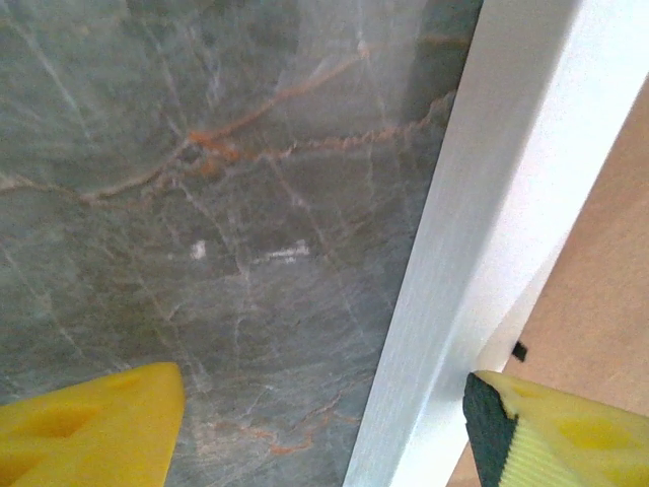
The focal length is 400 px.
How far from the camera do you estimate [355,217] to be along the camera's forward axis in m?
0.09

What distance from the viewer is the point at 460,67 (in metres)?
0.08

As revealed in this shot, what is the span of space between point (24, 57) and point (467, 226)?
0.08m

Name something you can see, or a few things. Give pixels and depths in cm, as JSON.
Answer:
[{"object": "backing board", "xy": [598, 304], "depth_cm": 13.2}]

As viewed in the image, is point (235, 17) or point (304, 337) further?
point (304, 337)

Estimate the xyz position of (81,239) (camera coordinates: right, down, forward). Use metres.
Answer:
(-0.050, -0.001, 0.083)

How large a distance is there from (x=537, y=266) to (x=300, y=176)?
53mm

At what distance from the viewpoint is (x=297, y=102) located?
7.9 centimetres

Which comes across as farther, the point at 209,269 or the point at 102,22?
the point at 209,269

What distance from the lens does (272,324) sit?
10.5 cm

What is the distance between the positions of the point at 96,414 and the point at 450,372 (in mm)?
73

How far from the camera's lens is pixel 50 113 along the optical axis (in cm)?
7.0

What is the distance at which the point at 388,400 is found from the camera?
11.2cm

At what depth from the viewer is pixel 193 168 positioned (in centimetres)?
8.1

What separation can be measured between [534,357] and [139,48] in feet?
0.48

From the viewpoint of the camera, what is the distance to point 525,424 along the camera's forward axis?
66mm

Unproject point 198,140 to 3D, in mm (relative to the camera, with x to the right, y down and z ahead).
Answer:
(-24, -20, 78)

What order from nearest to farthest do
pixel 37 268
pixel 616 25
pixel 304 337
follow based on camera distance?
pixel 616 25 → pixel 37 268 → pixel 304 337
